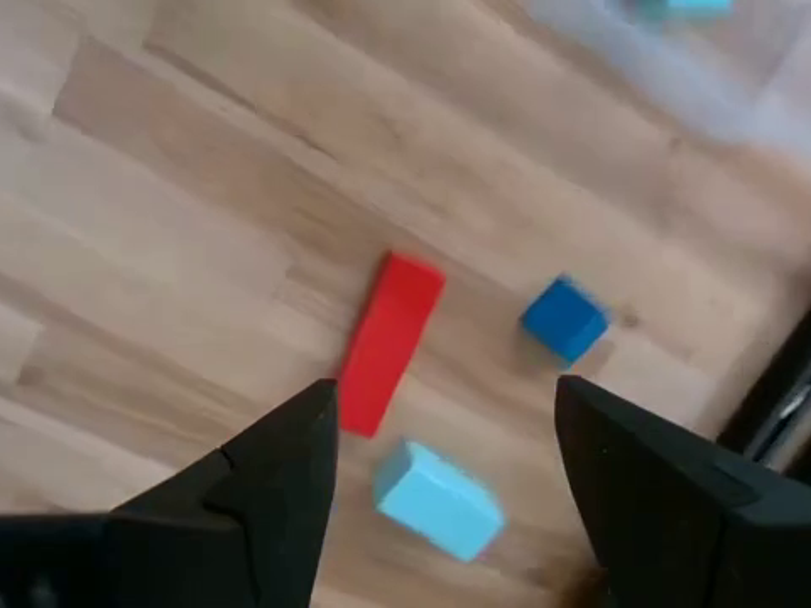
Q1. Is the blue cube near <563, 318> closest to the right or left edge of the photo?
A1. right

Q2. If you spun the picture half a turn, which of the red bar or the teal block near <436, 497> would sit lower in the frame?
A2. the red bar

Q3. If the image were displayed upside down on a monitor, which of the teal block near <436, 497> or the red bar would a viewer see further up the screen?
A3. the teal block

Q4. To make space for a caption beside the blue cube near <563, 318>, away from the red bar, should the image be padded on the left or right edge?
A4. right

